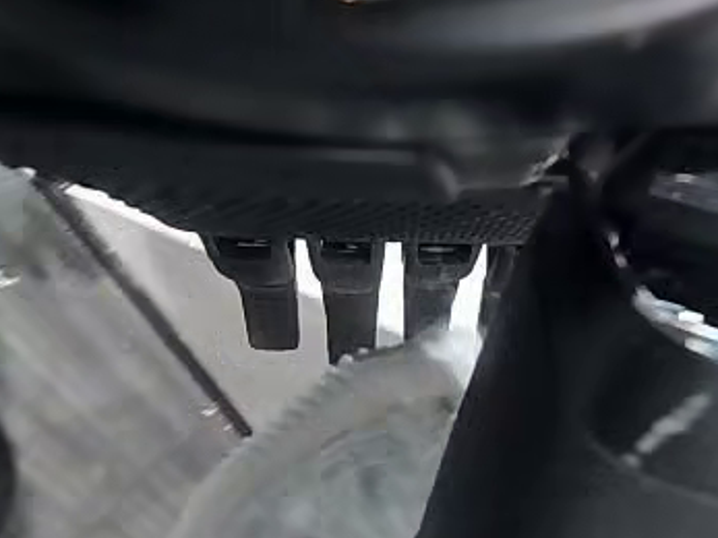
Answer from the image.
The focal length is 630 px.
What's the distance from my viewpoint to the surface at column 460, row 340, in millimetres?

114 mm

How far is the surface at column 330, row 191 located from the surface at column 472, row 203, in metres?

0.018 m

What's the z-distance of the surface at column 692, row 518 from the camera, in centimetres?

4.8 cm

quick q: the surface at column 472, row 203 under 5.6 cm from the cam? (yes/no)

no

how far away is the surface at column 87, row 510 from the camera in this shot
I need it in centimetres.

76.7 cm

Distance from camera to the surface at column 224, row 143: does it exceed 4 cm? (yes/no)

yes

